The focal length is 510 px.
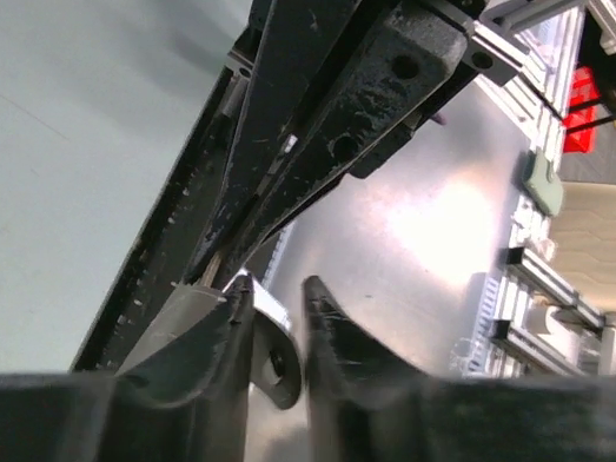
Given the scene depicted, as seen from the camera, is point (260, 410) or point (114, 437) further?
point (260, 410)

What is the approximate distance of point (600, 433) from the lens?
3.3cm

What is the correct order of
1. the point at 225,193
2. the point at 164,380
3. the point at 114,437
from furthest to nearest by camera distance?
the point at 225,193, the point at 164,380, the point at 114,437

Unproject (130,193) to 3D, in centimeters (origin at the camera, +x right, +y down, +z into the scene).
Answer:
(-16.8, -3.5, 46.8)

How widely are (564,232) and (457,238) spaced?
0.833 meters

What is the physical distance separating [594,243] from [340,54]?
4.663ft

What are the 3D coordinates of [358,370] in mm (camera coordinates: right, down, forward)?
(8, 22, 79)

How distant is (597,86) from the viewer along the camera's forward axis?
4.804ft

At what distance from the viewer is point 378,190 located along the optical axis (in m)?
0.656

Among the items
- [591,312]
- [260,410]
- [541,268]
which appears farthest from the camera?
[591,312]

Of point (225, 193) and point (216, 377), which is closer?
point (216, 377)

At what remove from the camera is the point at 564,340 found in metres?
0.849

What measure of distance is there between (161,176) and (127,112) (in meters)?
0.068

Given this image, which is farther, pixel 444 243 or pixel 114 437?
pixel 444 243

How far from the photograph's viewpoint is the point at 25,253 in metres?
0.409

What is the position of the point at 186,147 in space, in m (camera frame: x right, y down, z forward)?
(-0.124, -0.084, 0.509)

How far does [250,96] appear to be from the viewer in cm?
15.8

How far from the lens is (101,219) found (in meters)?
0.450

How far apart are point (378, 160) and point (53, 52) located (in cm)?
37.4

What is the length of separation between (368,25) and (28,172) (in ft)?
1.232

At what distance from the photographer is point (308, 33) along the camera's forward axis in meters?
0.140

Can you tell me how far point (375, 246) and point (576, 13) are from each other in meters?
0.785

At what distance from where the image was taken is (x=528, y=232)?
84.9 centimetres
